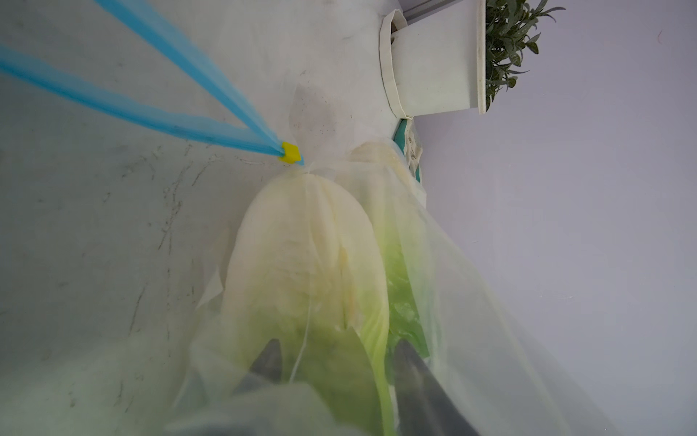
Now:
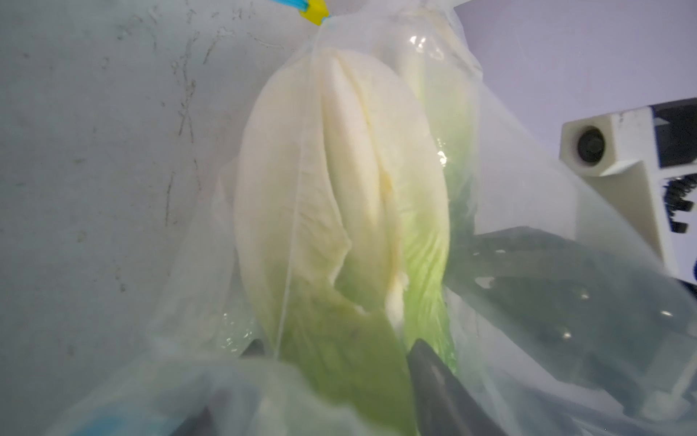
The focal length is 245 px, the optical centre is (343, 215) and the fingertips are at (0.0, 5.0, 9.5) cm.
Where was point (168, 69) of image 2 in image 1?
[160, 194]
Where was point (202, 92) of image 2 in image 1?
[186, 209]
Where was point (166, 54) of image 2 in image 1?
[161, 182]
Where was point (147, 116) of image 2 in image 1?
[132, 236]
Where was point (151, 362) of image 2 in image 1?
out of view
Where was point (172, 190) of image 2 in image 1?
[142, 300]
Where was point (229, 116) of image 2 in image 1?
[207, 226]
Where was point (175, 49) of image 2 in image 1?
[169, 178]
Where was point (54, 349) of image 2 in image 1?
out of view
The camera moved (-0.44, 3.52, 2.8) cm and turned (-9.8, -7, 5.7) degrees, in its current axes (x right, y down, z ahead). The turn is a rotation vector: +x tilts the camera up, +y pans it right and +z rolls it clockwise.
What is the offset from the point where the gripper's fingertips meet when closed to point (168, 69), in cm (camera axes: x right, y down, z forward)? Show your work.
In image 1: (160, 194)
Lens distortion: small
Without the rotation = (160, 194) rotated by (9.8, 7, -5.7) degrees = (196, 170)
Parallax in y = 170 - 69 = 101 px
Pixels from centre = 170 - 215 = -45 px
Depth = (focal length * move down - pixels from centre * move ahead) / parallax = (245 * 3.52 - (-45) * 2.8) / 101 = (862.4 - (-126)) / 101 = 988.4 / 101 = 9.8 cm
Right of the camera ~ -7.0 cm
Down from the camera ~ -5.5 cm
Offset = (right, down, depth) - fingertips = (-7.0, -5.5, 9.8) - (0.0, 5.0, 9.5) = (-7.0, -10.5, 0.3) cm
Would the fingertips close on that exact spot? no
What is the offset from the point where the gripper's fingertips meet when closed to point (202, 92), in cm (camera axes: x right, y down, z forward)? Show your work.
In image 1: (186, 209)
Lens distortion: small
Without the rotation = (186, 209) rotated by (9.8, 7, -5.7) degrees = (222, 182)
Parallax in y = 182 - 92 = 90 px
Pixels from centre = 182 - 215 = -33 px
Depth = (focal length * move down - pixels from centre * move ahead) / parallax = (245 * 3.52 - (-33) * 2.8) / 90 = (862.4 - (-92.4)) / 90 = 954.8 / 90 = 10.6 cm
Right of the camera ~ -6.1 cm
Down from the camera ~ -5.0 cm
Offset = (right, down, depth) - fingertips = (-6.1, -5.0, 10.6) - (0.0, 5.0, 9.5) = (-6.1, -10.0, 1.1) cm
Would the fingertips close on that exact spot? no
